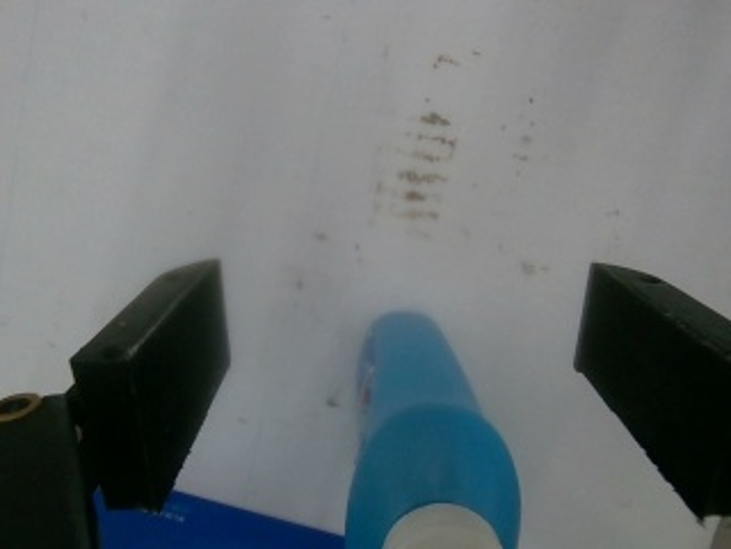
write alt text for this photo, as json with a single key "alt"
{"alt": "a blue bottle with a pale cap between two black gripper jaws, above a white surface with brown marks"}

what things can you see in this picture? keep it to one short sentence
there's a blue bottle with a pale cap, part of a flat dark blue object, and two black gripper jaws over a marked white surface.

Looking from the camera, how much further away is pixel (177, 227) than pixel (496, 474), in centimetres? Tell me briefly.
Roughly 15.4 cm.

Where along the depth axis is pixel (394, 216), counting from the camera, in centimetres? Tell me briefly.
About 29.3 cm from the camera.

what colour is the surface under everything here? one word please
white

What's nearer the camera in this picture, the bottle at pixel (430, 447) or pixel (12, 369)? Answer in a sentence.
The bottle at pixel (430, 447) is closest.

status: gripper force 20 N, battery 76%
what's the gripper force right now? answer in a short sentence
the gripper force is 20 N.

